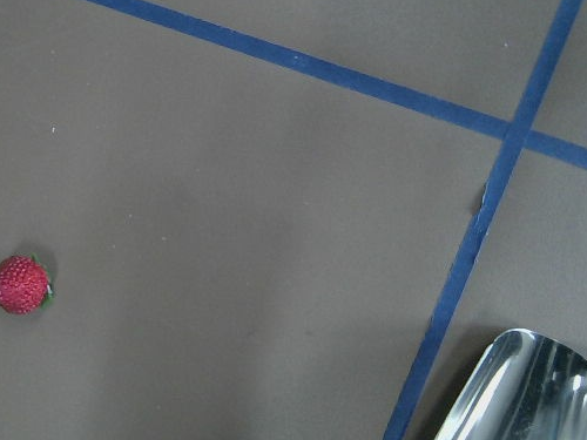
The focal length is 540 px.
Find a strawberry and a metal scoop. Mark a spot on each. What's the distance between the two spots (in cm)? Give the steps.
Strawberry: at (19, 285), depth ≈ 29.4 cm
Metal scoop: at (500, 433), depth ≈ 27.7 cm
Difference in the image plane ≈ 26.3 cm
Depth difference = 29.4 - 27.7 = 1.7 cm
Distance = sqrt(difference in the image plane^2 + depth difference^2) = sqrt(26.3^2 + 1.7^2) = 26.4 cm
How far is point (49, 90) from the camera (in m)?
0.31
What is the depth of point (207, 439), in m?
0.31
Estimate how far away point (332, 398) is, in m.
0.30
